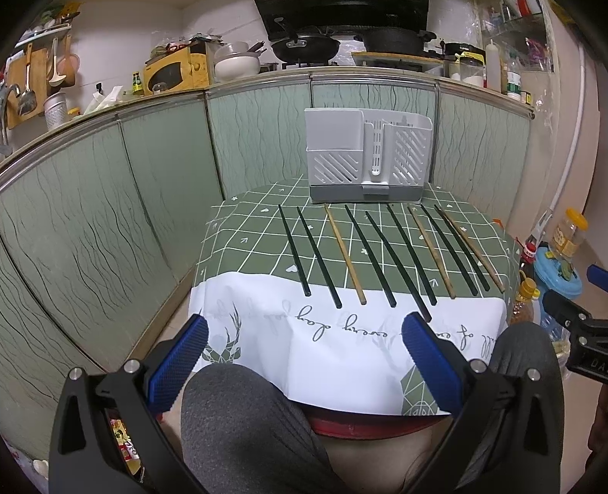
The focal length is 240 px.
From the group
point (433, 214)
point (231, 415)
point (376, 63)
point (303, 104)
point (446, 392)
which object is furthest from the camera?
point (376, 63)

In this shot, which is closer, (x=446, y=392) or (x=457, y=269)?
(x=446, y=392)

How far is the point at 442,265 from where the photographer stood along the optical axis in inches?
11.61

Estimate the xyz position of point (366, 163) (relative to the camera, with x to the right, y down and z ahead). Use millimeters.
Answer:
(119, -159, 417)

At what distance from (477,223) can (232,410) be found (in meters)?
0.50

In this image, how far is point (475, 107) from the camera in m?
0.55

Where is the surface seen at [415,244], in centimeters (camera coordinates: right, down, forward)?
(17.1, -0.5, 33.6)

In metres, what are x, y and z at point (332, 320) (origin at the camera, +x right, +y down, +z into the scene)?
(0.031, 0.079, 0.245)

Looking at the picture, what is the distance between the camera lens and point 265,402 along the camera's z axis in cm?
19.5

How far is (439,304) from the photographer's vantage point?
0.804 feet

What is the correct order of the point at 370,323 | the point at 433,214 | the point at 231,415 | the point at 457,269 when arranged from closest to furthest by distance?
the point at 231,415 < the point at 370,323 < the point at 457,269 < the point at 433,214

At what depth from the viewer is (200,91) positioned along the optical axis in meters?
0.76

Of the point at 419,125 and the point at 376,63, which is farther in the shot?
the point at 376,63

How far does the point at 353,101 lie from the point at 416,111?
22.6 cm

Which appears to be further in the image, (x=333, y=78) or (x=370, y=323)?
(x=333, y=78)

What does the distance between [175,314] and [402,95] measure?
1.16 metres

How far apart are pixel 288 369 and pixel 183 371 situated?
168 mm

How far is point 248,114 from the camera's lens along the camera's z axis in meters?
0.81

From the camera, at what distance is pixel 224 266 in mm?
338

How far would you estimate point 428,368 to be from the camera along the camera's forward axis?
0.245ft

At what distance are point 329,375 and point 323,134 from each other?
390 mm

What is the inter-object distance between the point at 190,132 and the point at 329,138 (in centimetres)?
66.3

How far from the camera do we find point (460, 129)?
625 mm
